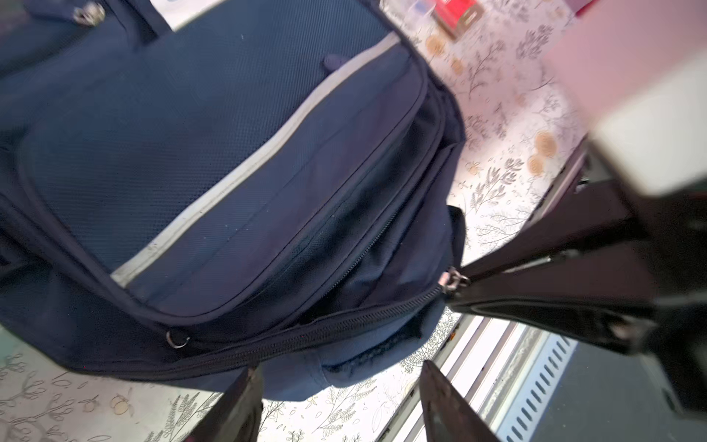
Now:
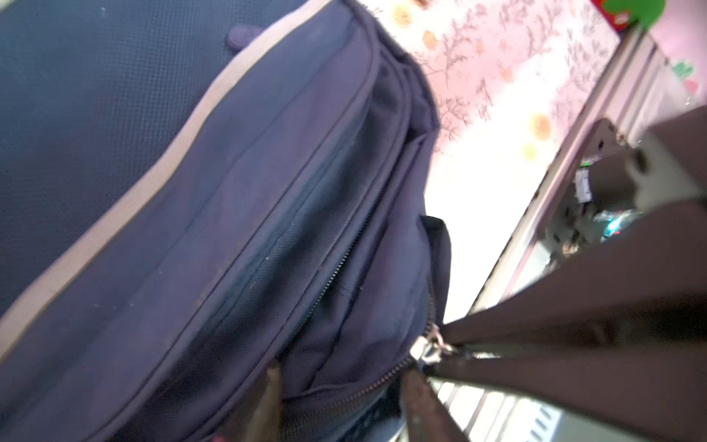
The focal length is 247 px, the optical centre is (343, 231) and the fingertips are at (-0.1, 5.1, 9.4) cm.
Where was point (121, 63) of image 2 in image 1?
[250, 72]
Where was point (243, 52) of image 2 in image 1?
[334, 73]
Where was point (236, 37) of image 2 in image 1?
[329, 62]
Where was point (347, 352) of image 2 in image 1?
[387, 286]
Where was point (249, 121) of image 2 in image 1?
[335, 119]
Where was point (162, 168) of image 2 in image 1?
[275, 142]
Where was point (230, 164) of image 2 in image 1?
[320, 145]
